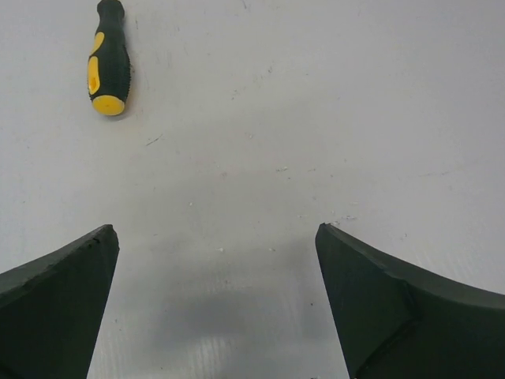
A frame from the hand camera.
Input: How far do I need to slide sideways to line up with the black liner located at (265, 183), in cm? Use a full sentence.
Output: I can't see the black liner here.
